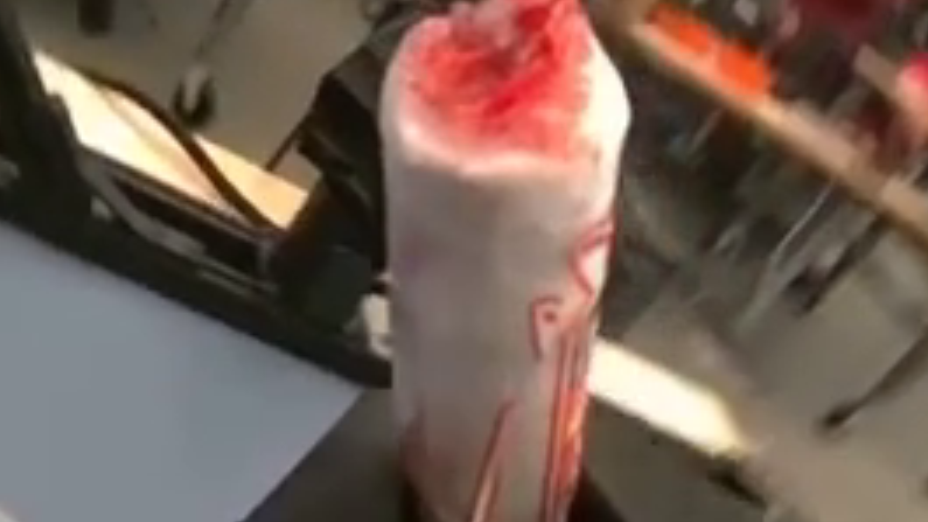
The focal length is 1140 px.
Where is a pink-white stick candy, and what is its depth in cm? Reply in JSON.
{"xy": [495, 201], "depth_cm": 6.2}
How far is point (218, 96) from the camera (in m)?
2.69
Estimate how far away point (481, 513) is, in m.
0.08
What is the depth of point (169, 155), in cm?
64.4
